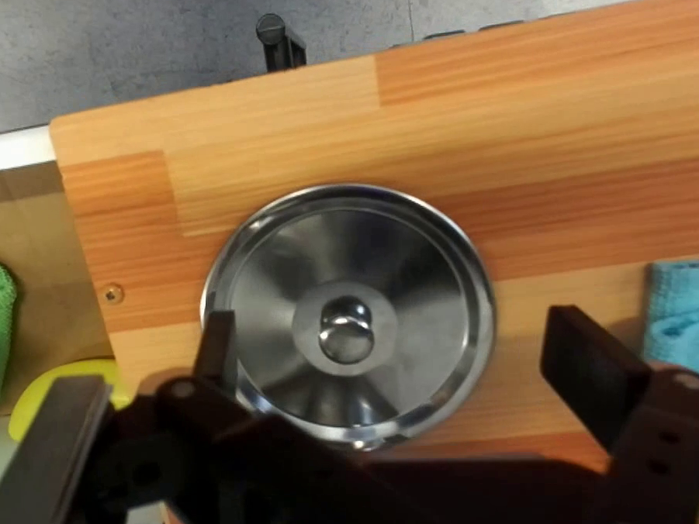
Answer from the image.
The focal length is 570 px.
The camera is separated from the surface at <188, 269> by 0.192 m.
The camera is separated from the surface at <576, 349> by 0.143 m.
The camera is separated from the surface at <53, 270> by 0.287 m.
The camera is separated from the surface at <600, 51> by 0.171 m.
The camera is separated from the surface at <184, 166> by 0.182 m.
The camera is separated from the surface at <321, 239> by 0.187 m.
